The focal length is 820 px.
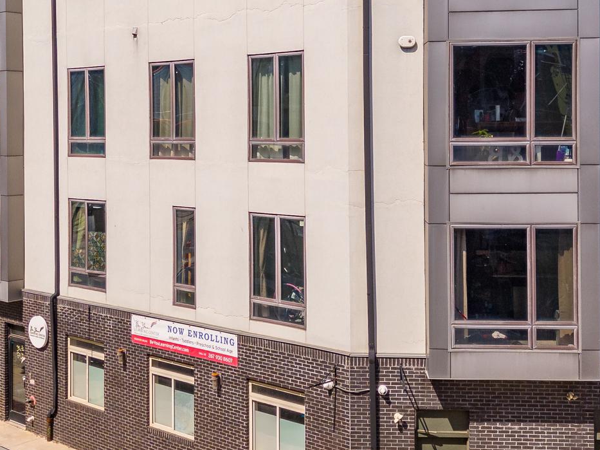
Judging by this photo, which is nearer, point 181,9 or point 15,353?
point 181,9

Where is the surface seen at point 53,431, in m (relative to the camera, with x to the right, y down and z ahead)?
(-6.49, 5.34, 21.83)

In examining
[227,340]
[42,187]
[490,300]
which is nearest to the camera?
[490,300]

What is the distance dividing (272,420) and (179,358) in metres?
2.79

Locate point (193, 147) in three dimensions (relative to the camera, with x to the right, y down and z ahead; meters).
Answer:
(-2.37, -1.74, 18.00)

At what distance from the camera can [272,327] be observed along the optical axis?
1703cm

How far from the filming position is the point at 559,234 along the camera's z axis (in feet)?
48.5

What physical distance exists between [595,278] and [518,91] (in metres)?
3.58

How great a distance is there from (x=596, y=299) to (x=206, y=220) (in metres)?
8.06

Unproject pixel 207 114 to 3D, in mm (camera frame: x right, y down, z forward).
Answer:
(-2035, -2415, 17645)

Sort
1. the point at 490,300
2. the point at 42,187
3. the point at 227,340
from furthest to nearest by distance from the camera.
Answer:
the point at 42,187, the point at 227,340, the point at 490,300

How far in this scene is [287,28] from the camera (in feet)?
52.8

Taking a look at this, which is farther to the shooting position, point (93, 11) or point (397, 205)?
point (93, 11)

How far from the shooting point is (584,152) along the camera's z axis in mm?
14533

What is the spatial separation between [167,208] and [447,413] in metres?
7.54

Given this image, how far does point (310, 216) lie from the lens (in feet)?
53.0

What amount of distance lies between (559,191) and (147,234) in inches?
369

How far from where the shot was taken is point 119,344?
20.0 m

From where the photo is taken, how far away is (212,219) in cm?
1780

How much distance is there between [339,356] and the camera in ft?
51.9

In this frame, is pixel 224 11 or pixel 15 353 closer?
pixel 224 11

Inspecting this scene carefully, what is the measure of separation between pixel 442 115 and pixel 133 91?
7.90 m

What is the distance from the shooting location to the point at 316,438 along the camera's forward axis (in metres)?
16.4
